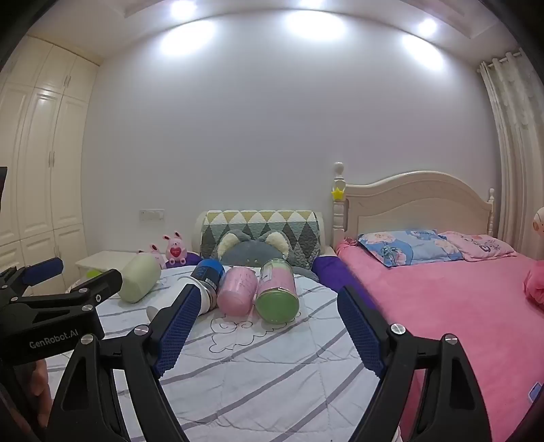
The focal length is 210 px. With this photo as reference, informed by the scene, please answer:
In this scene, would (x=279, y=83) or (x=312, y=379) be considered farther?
(x=279, y=83)

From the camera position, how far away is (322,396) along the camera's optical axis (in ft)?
0.528

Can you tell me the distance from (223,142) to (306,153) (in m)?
0.530

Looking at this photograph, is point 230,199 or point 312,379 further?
point 230,199

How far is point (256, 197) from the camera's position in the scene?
1.300 meters

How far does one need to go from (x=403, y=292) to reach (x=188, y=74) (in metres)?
1.809

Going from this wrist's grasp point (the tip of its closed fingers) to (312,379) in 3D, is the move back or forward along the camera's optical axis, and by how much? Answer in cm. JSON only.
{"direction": "forward", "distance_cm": 5.9}

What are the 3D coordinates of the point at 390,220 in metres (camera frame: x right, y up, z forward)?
(0.821, 0.083, 1.236)

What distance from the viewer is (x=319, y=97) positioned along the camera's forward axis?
1.118 meters

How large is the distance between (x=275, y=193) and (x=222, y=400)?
120.4cm

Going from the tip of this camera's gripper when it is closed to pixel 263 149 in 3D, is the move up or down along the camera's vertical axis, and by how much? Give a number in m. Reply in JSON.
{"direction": "up", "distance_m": 0.549}

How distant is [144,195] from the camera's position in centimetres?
135.8

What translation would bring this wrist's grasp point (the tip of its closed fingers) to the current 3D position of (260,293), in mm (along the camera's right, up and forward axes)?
(-12, -53, 173)

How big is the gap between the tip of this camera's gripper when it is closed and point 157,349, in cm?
7.8

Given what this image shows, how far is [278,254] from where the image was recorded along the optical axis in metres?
1.018

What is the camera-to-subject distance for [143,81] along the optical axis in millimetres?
1146

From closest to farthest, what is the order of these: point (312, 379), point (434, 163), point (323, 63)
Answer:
point (312, 379) → point (323, 63) → point (434, 163)

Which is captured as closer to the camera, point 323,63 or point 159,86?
point 323,63

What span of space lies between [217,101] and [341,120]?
820 mm

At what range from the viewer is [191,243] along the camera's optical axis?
120.2 centimetres

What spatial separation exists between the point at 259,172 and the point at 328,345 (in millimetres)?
1154

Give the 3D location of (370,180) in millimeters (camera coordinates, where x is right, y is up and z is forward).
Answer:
(662, 342, 1217)

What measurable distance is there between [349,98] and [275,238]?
1.038 meters

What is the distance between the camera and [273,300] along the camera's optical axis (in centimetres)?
29.9

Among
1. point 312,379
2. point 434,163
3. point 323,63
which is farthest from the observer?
point 434,163

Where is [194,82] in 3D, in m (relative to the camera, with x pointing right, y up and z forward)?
(-0.518, 1.063, 1.141)

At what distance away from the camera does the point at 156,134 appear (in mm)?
1245
